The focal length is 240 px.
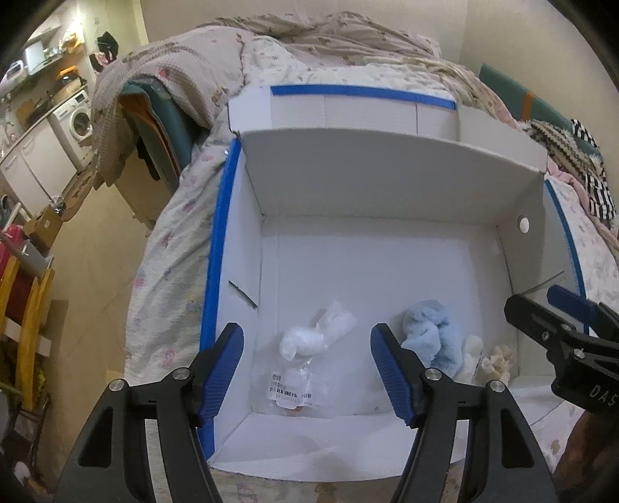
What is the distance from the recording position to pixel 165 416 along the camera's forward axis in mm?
51

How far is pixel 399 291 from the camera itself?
237 millimetres

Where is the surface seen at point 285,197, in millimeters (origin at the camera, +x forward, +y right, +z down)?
(239, -22, -68)

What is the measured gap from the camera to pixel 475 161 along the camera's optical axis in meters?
0.17

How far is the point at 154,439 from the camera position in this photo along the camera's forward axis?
0.16 meters

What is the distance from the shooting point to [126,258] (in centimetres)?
89.2

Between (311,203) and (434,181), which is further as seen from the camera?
(311,203)

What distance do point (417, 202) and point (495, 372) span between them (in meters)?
0.21

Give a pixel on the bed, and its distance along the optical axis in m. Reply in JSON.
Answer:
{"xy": [174, 240], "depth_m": 0.290}

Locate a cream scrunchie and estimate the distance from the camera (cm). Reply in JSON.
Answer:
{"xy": [499, 362], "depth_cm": 18.0}

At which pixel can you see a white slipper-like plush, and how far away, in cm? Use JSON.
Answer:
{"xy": [470, 358], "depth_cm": 17.0}

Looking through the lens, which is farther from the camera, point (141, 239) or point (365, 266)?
point (141, 239)

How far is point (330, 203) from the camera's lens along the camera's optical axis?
248 mm

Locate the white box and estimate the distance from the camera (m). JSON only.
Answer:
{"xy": [387, 182], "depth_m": 0.212}

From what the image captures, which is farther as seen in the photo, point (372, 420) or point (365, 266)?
point (365, 266)

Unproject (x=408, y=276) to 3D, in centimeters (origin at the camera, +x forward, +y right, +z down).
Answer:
(24.2, 10.9, 1.4)

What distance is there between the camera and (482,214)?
24.3cm

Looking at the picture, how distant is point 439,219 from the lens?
26.3cm

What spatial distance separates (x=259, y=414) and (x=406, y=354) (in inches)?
6.83

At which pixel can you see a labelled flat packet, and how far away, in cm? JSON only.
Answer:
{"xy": [290, 395], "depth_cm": 19.4}

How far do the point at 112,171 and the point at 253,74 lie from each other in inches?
18.91

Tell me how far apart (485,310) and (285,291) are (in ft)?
0.78
